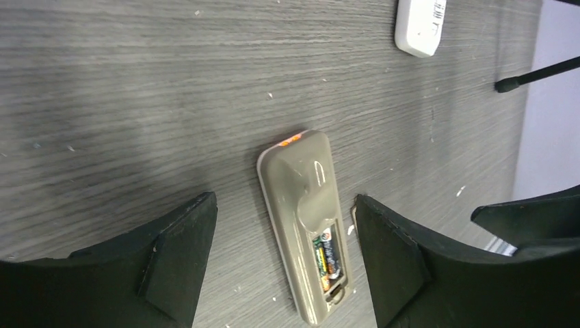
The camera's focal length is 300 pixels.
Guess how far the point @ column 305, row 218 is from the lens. 6.7 inches
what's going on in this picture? dark gripper fingers are positioned over a grey wood-look surface around a long grey plastic object with an open section, with a white object and a black rod near the edges.
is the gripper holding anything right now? it doesn't look like it's gripping anything, the fingers are open on either side of the grey plastic object.
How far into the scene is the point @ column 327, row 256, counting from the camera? 7.5 inches
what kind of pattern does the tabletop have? it has a grey wood-grain look with streaks running across it.
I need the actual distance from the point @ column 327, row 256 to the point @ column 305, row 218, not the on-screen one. 1.5 inches
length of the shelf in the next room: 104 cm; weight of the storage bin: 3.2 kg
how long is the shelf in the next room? 104 cm
